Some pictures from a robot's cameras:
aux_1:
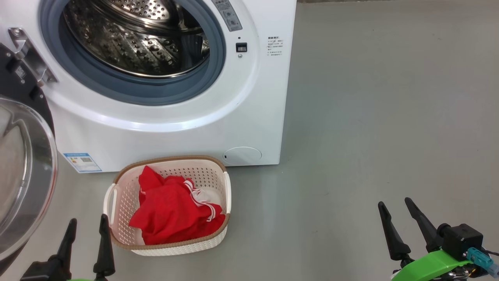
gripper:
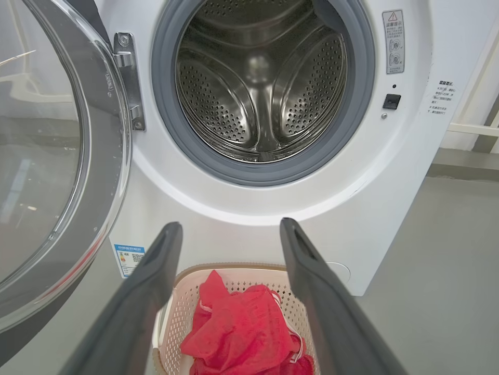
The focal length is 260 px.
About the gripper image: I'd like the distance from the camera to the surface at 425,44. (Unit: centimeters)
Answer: 32.0cm or so.
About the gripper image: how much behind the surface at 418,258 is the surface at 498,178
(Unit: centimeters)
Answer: by 39.5cm
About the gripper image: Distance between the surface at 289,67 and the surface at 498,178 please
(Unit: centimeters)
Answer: That's roughly 115.2cm.
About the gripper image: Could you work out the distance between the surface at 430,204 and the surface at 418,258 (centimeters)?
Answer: I get 35.0cm.
